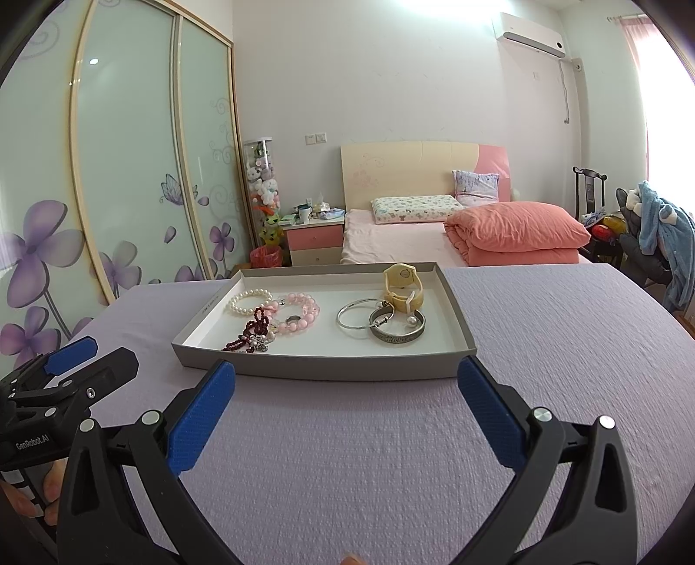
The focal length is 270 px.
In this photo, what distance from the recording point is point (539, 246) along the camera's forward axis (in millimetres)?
974

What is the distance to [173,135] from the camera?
3.814 ft

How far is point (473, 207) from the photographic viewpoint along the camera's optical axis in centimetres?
124.6

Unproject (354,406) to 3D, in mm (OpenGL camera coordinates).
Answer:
(6, -109, -218)

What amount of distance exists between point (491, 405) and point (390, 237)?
151.9 centimetres

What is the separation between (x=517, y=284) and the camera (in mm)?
373

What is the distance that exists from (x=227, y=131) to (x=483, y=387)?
7.795 ft

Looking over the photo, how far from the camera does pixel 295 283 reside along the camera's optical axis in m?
0.427

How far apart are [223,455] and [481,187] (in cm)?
228.4

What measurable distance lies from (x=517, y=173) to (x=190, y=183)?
8.741ft

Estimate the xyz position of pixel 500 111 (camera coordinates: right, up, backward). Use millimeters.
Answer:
(1375, 1538, -1745)

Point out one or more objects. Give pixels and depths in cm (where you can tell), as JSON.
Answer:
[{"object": "tray", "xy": [243, 372], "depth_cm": 25.3}, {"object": "thin bangle", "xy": [361, 315]}, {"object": "purple cloth", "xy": [348, 456], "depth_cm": 17.2}, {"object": "yellow watch", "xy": [402, 289]}, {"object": "wide cuff", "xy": [398, 333], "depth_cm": 30.1}]

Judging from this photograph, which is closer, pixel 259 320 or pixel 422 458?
pixel 422 458

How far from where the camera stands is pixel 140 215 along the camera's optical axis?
1.001 metres

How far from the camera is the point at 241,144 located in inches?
78.17

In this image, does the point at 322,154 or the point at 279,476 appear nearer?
the point at 279,476

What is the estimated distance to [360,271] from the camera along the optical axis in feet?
1.356

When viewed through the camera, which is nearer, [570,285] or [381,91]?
[570,285]
